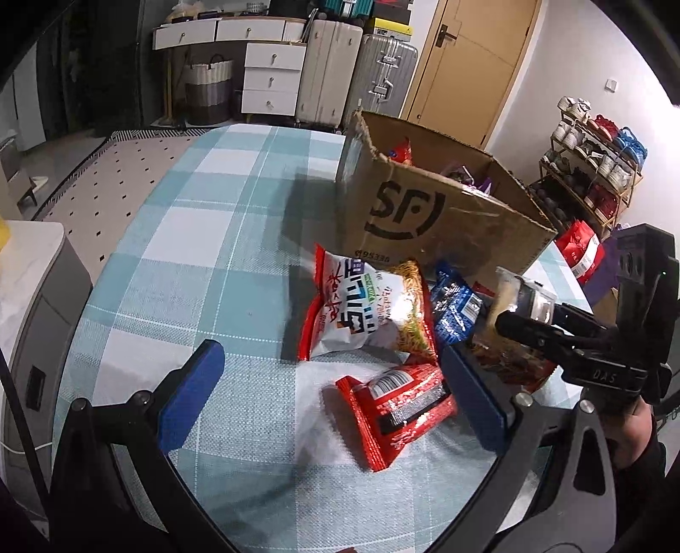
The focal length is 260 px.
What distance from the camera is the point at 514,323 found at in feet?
0.546

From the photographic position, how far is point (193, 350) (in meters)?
0.185

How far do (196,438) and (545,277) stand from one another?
21.75 inches

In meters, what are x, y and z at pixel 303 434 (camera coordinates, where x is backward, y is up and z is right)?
(-0.164, -0.124, -0.022)

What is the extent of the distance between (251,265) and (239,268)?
0.042ft

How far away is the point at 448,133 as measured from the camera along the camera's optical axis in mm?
2340

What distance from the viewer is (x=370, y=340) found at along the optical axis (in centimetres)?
19.6

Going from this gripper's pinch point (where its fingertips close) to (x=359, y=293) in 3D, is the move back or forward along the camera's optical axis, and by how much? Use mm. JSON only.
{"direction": "forward", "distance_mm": 61}

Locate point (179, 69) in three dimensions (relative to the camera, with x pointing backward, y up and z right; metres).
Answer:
(-1.362, 1.571, -1.222)

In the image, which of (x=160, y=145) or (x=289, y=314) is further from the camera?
(x=160, y=145)

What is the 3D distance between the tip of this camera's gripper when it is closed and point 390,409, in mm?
82

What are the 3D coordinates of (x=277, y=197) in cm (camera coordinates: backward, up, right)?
(-33.7, 9.2, -7.4)

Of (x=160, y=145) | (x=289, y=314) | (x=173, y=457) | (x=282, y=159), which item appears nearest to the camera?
(x=173, y=457)

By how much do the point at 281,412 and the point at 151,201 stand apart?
0.309m

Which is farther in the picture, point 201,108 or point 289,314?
point 201,108

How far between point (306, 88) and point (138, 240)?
187.2 centimetres

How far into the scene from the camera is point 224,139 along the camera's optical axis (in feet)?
1.414

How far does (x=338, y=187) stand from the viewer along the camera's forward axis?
0.355 metres

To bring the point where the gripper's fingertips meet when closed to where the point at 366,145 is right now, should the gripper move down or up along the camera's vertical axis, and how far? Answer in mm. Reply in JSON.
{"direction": "up", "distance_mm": 141}

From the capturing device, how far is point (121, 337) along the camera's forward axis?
0.170 metres

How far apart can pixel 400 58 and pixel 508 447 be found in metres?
2.136

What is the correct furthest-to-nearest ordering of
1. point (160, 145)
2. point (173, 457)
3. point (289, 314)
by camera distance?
point (160, 145), point (289, 314), point (173, 457)

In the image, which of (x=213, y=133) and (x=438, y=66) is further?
(x=438, y=66)

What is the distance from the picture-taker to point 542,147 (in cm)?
162.1

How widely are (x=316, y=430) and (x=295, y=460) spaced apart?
2.9cm

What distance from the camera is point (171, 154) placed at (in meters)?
1.338

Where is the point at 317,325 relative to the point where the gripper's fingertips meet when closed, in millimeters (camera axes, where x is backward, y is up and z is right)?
(-67, -11, -11)
